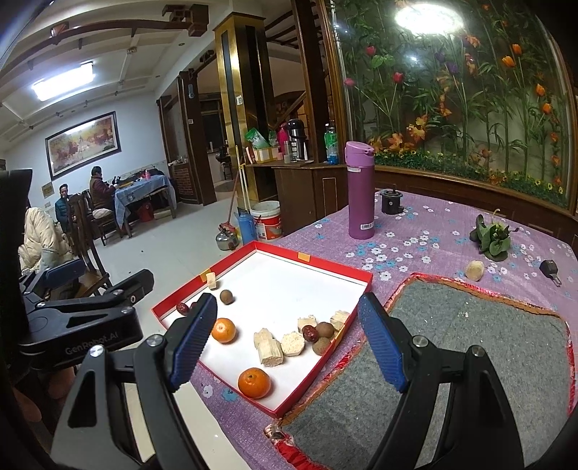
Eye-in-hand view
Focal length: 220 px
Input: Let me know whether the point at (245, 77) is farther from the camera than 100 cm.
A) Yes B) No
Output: A
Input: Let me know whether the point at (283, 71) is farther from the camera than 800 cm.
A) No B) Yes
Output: A
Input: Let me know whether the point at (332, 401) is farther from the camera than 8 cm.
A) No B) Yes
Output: B
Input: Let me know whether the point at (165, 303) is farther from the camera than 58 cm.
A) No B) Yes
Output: A
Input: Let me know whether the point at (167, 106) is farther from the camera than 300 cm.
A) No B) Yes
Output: B
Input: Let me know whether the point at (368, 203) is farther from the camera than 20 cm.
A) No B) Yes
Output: B
